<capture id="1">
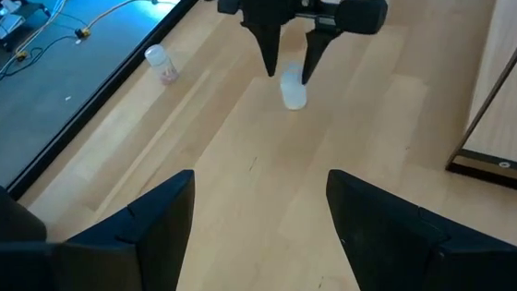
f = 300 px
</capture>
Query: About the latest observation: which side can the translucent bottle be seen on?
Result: left
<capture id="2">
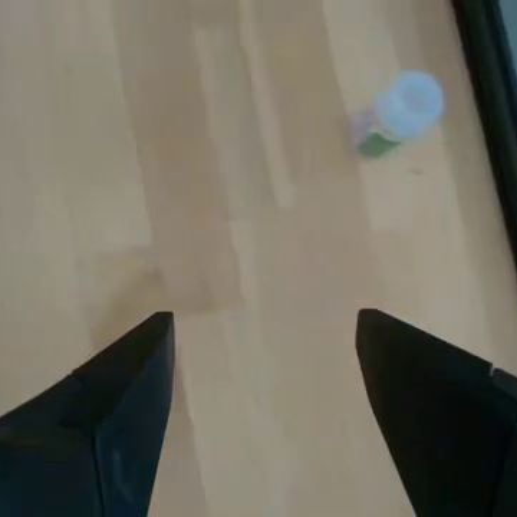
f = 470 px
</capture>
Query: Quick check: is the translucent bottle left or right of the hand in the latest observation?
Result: right
